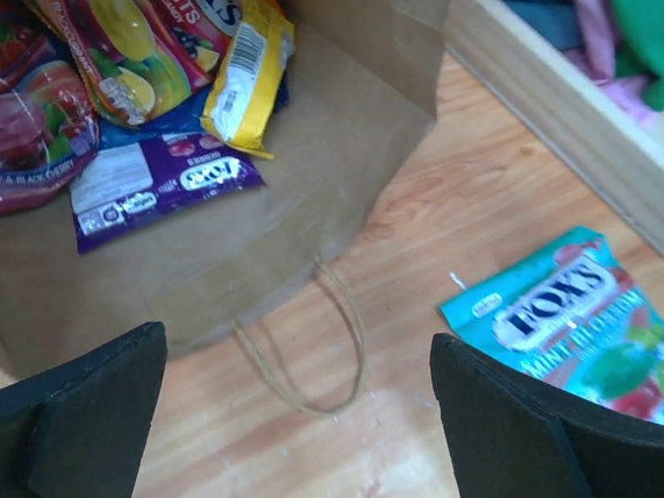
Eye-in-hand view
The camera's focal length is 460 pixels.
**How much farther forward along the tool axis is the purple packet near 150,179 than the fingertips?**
Approximately 17.8 cm.

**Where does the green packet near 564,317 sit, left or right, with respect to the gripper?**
Hmm, right.

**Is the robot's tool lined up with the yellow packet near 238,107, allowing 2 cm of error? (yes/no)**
No

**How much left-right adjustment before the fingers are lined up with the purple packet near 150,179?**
Best guess: 10.8 cm to the left.

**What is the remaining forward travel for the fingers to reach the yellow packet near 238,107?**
Roughly 20.4 cm ahead of the tips.

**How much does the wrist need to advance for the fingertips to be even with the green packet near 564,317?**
Roughly 9.9 cm ahead of the tips.

